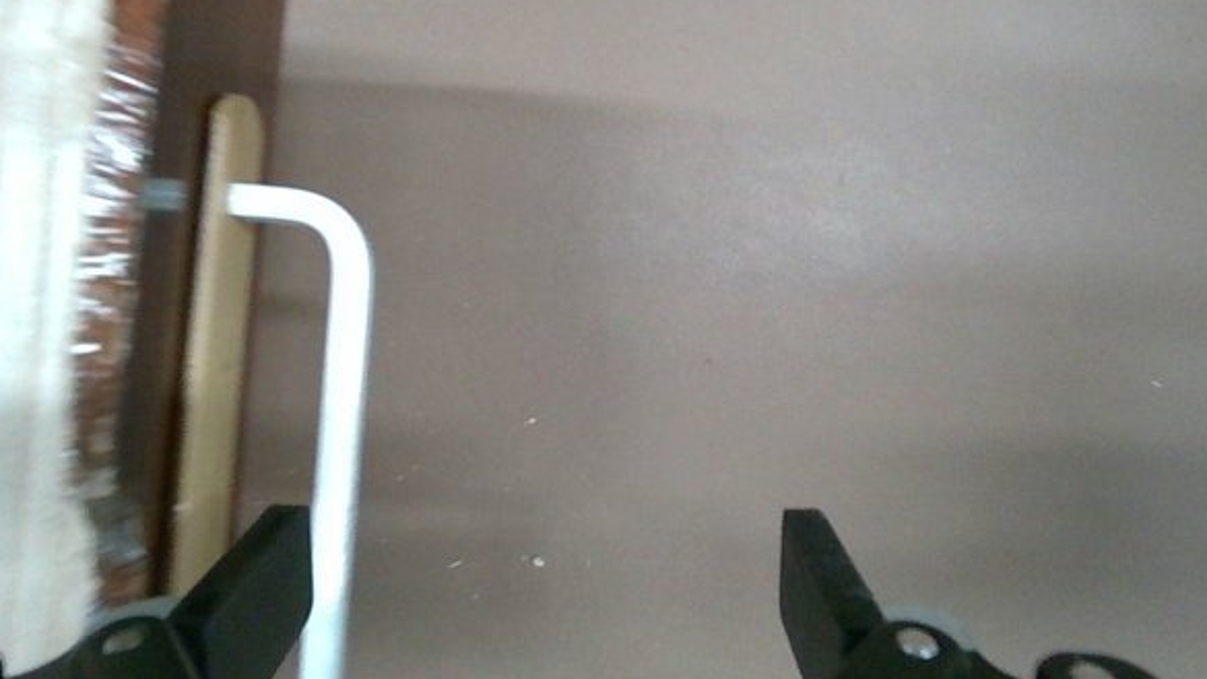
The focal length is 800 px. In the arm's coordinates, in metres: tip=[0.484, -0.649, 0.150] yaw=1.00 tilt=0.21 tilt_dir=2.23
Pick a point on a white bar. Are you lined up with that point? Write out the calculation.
White bar: pixel (263, 203)
Spot straight below the gripper: (544, 448)
Offset right in the picture ~ -0.061 m
Offset up in the picture ~ 0.075 m
Picture right, in the arm's axes = (cos(yaw), sin(yaw)) = (cos(1.00), sin(1.00)) = (0.540, 0.841)
Picture up, in the arm's axes = (-sin(yaw), cos(yaw)) = (-0.841, 0.540)
Move = offset right * picture right + offset up * picture up = -0.061 * (0.540, 0.841) + 0.075 * (-0.841, 0.540) = (-0.096, -0.011) m
Target = tip + move = (0.484, -0.649) + (-0.096, -0.011) = (0.388, -0.660) m
Distance to move = sqrt((-0.096)**2 + (-0.011)**2) = 0.097 m
Lined up (within 0.02 m)? 0.097 >= 0.02, so no
